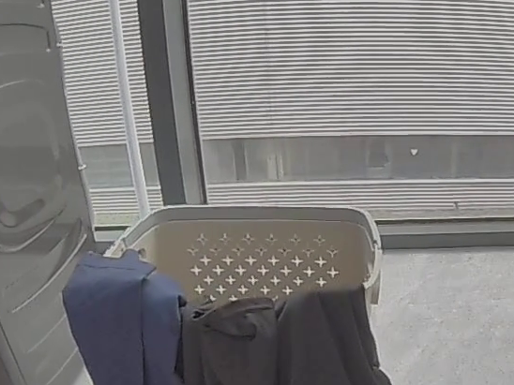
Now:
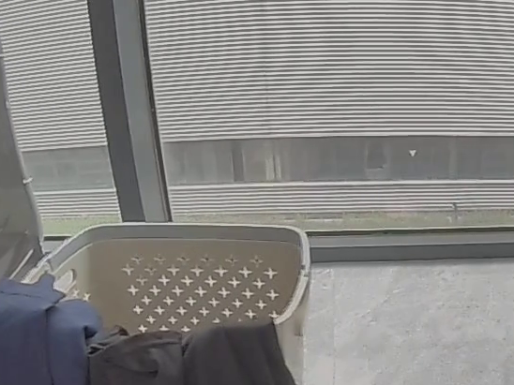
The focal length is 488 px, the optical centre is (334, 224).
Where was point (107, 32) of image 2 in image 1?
[155, 25]
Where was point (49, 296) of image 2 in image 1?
[141, 268]
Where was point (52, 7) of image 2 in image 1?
[95, 2]
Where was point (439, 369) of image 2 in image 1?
[477, 346]
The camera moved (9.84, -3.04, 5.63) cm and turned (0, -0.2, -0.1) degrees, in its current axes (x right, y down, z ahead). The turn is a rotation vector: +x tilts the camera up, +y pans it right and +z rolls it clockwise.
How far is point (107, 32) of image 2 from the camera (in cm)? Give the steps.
Same point in image 1: (155, 25)
Lens distortion: too large to triangulate
Depth by eye ≈ 98.9 cm
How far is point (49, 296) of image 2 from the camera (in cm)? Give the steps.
Same point in image 1: (141, 268)
Lens distortion: too large to triangulate
Depth by eye ≈ 51.9 cm
